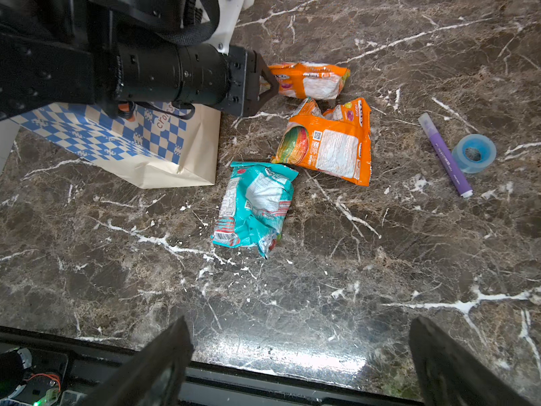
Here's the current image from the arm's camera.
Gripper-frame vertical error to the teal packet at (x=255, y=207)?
down by 0.069 meters
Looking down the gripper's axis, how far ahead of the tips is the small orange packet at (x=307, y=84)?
0.336 meters
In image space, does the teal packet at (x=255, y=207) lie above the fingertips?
yes
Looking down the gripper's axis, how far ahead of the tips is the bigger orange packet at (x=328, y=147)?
0.271 meters
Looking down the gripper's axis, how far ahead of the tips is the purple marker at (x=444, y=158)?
0.264 meters
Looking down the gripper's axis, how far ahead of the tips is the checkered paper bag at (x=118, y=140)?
0.209 meters
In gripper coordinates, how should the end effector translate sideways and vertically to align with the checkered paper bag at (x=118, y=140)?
left by 0.221 meters, then up by 0.027 meters
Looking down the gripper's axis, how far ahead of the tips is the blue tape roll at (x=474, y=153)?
0.264 meters
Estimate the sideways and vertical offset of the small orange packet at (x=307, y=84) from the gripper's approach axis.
right by 0.008 meters, then up by 0.082 meters
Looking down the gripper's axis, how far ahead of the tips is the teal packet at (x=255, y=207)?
0.232 meters
